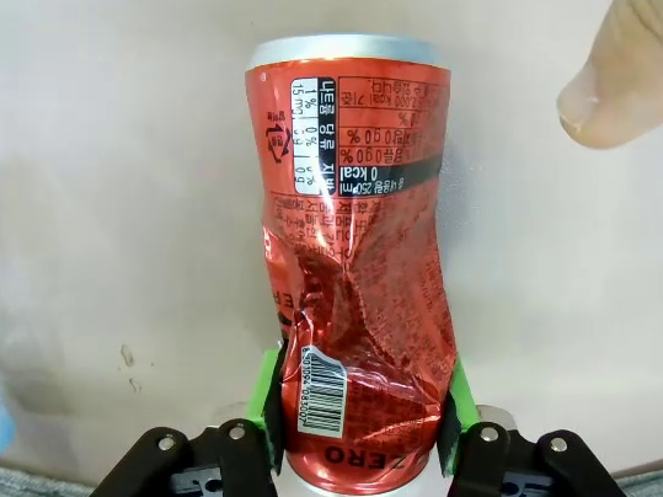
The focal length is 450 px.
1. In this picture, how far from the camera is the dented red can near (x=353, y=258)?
9.8 cm
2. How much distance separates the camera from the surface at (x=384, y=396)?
11.0 cm
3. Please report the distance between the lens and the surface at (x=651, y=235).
14.8 cm
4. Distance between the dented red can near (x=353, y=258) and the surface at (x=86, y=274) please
10.7 cm
